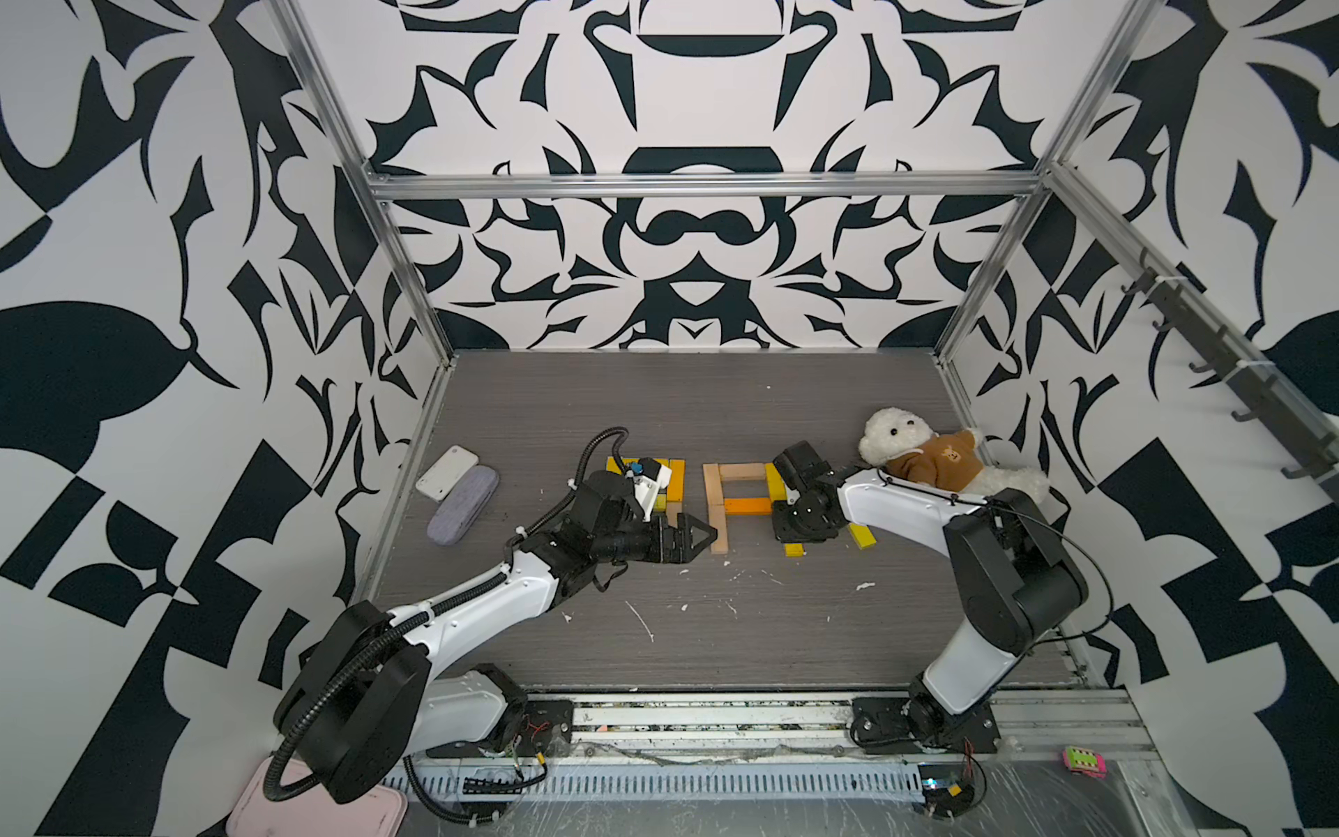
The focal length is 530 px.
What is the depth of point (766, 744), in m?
0.747
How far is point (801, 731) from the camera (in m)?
0.767
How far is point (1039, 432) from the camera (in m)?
0.969
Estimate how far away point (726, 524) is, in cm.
94.7
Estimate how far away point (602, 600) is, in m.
0.876
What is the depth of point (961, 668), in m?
0.592
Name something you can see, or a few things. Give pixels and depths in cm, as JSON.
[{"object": "pink green small gadget", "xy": [1084, 760], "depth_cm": 70.8}, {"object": "white small device", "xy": [440, 480], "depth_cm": 98.6}, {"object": "purple grey pouch", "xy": [454, 515], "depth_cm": 93.4}, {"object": "aluminium front rail", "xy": [1114, 721], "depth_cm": 78.1}]
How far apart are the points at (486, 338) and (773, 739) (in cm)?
98.9
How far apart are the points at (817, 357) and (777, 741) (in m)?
0.798
